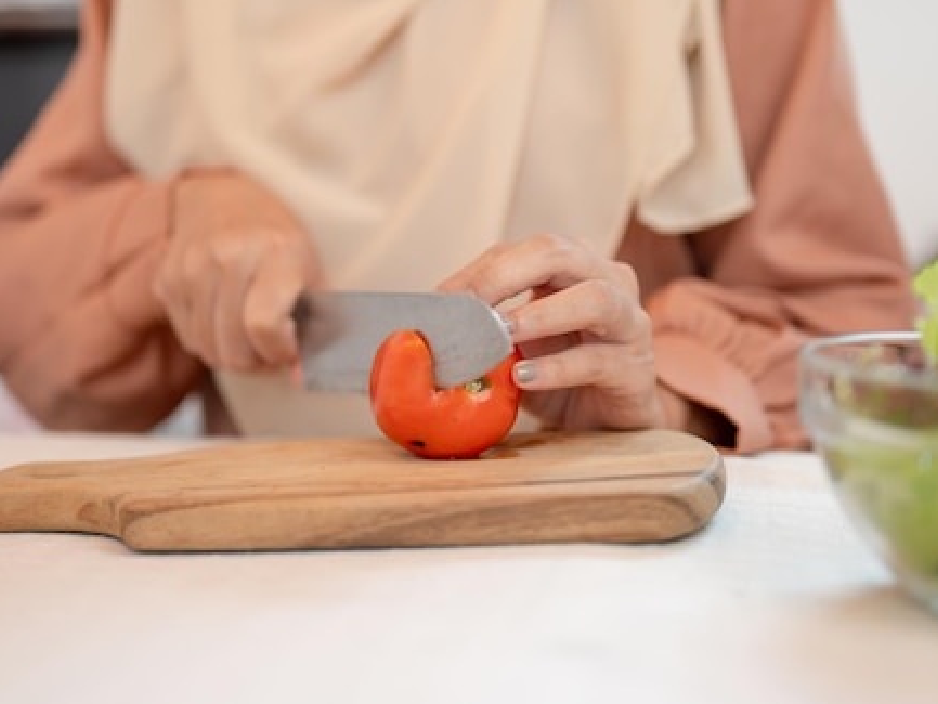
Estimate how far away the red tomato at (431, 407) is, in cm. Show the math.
Opposite edges: (369, 394), (521, 394)
Real size ~ 7.9 cm
Apparent size = 521 - 369 = 152 px
Focal length ~ 1490 px
Distance from the camera = focal length * real size / apparent size = 1490 * 7.9 / 152 = 77.4 cm
